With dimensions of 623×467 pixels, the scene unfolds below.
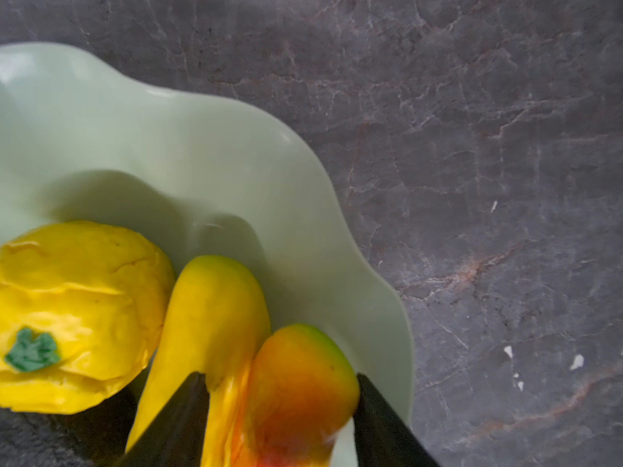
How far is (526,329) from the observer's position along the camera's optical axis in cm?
18.4

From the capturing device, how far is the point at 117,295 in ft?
0.287

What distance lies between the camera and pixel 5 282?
74 millimetres

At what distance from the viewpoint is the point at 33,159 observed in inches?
3.49

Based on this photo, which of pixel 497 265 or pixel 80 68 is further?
pixel 497 265

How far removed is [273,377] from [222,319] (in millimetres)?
27

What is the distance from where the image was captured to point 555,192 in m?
0.172

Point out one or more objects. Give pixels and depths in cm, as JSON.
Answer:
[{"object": "red-orange mango", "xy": [299, 387], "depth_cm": 8.4}, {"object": "bumpy yellow fruit", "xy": [63, 316], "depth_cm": 7.8}, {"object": "long yellow fruit", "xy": [214, 316], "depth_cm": 9.7}, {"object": "mint-green fruit bowl", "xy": [160, 128], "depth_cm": 8.6}]

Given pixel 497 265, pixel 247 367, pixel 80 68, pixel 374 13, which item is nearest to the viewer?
pixel 80 68

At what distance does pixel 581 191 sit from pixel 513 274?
5.8 cm

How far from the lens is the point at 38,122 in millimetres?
81

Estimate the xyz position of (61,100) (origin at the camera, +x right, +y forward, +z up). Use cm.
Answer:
(-7.9, 7.7, 4.0)

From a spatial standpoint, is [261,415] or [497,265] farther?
[497,265]

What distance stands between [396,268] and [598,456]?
19.4 centimetres

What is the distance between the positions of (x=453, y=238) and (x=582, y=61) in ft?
0.363

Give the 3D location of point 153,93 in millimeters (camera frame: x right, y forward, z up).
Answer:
(-48, 77, 39)

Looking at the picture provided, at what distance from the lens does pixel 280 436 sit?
82 millimetres

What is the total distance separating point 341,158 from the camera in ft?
0.488
